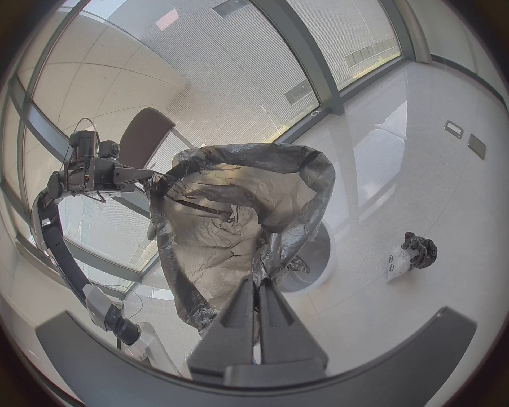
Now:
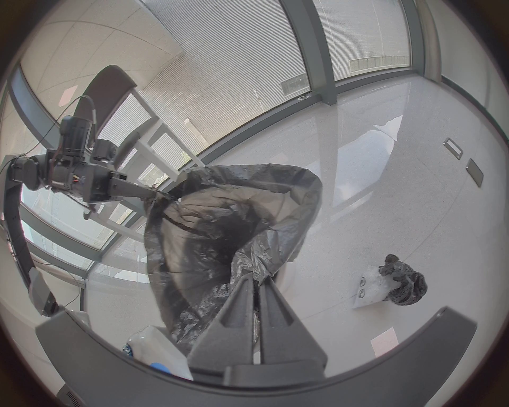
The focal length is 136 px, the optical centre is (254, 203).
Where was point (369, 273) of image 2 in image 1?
[394, 250]
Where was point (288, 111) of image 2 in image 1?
[304, 127]
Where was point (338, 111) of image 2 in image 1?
[347, 119]
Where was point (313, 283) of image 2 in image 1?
[353, 267]
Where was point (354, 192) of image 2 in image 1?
[373, 189]
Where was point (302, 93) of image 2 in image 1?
[313, 108]
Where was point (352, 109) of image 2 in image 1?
[359, 114]
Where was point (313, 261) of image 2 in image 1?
[350, 249]
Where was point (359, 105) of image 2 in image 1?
[364, 109]
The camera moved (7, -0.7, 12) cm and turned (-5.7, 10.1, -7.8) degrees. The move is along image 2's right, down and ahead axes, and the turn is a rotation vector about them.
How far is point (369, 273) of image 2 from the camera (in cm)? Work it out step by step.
In image 1: (394, 250)
Lens distortion: too large to triangulate
Depth ≈ 27.2 cm
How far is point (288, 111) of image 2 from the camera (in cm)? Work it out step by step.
In image 1: (304, 127)
Lens distortion: too large to triangulate
Depth ≈ 71.2 cm
